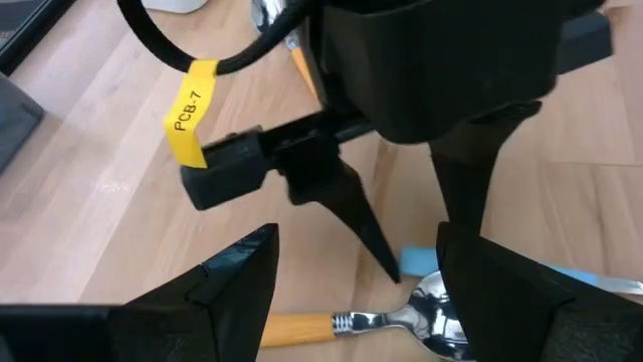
Between the point at (190, 281) and the point at (105, 79), the greater distance from the camera belongs to the point at (105, 79).
The camera depth at the point at (80, 249) is 24.2 centimetres.
Of the point at (169, 183) and the point at (606, 173), the one nearer the lens is the point at (606, 173).
The point at (36, 278) has a depth from the camera of 23.9 centimetres.
The z-distance from the camera to the point at (482, 258) is 7.8 centimetres.
The distance of the point at (36, 278) from the point at (105, 79) is about 21.6 centimetres.
